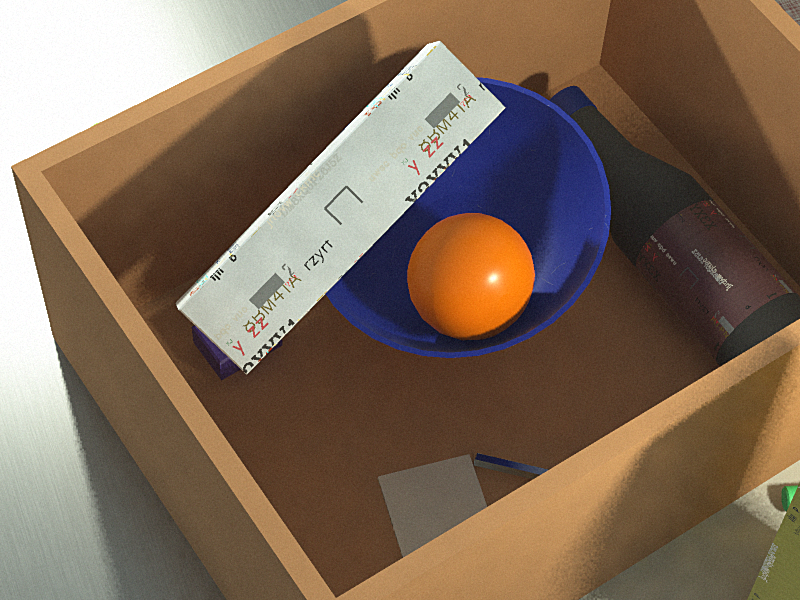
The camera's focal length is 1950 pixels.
Along the viewing direction, how far away is the bottle at x=685, y=243 (meters)?
1.110
Along the viewing direction, how far away is the box at x=340, y=206 (meters)?
0.991
Along the viewing direction, how far away is the tile at x=430, y=500 (meters)?
1.080
Along the viewing direction, how far away is the point at x=303, y=325 (meters)?
1.141
Along the viewing direction, how far away is the point at x=746, y=319 (meters)?
1.085
Along the viewing direction, how far away is the point at x=449, y=510 (meters)?
1.077
Please determine how far apart the box at x=340, y=206 and the bottle at x=685, y=243 are. Use meters.
0.227
What depth would a depth sensor at the camera report for the point at x=721, y=229 (meters)?
1.113
